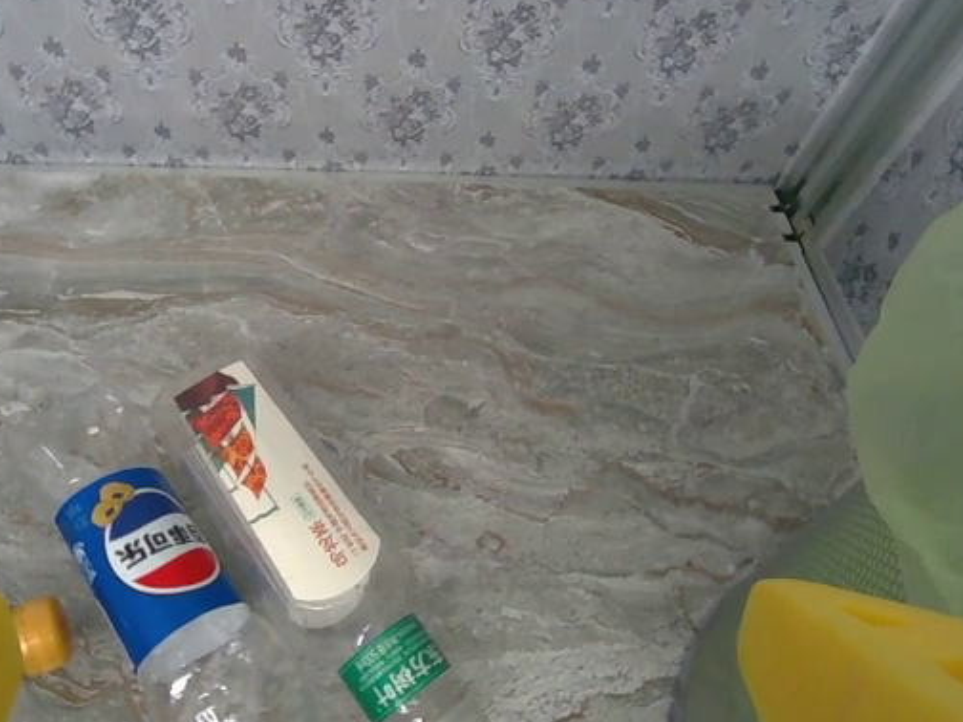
(1) Rotating the image by a half turn, which half holds the blue-label bottle located at (149, 566), right or left?
A. left
B. right
Solution: B
(2) If the camera pans left, will the white-label bottle located at (274, 493) drift toward the middle of the frame?
A. yes
B. no
Solution: A
(3) Sideways bump of the white-label bottle located at (274, 493) with the gripper: trailing edge is left or right, camera view?
A. left
B. right
Solution: B
